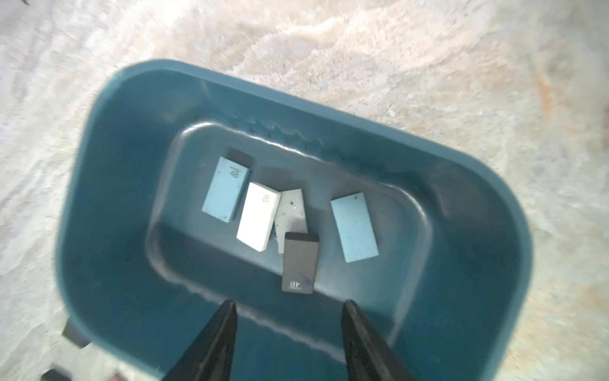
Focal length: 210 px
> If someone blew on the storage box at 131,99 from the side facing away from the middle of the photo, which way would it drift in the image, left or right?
right
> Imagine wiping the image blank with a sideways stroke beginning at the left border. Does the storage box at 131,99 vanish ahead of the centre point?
yes
